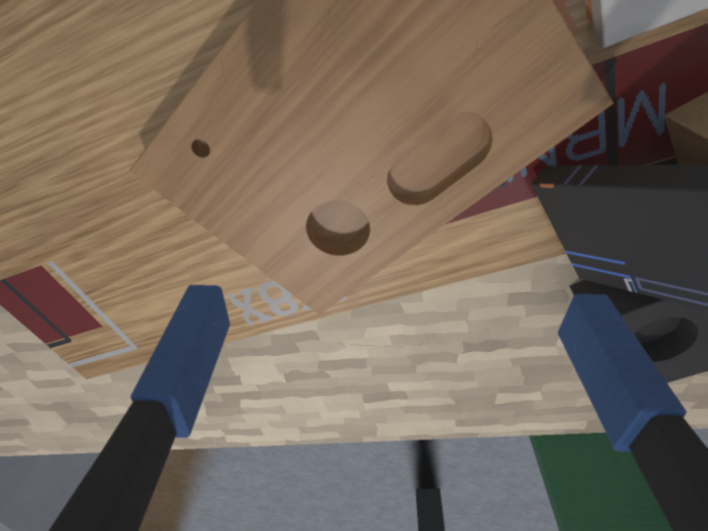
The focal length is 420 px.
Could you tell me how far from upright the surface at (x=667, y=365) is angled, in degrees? 89°
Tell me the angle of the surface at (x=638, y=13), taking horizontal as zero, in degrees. 0°
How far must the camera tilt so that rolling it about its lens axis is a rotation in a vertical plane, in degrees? 54°
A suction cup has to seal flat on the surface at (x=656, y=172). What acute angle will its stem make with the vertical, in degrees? 90°
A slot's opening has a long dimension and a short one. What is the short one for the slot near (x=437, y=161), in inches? 0.9 inches
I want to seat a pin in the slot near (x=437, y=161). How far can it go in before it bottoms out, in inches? 0.2 inches
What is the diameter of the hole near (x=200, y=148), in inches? 0.3 inches
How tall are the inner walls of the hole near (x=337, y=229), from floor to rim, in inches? 0.4 inches
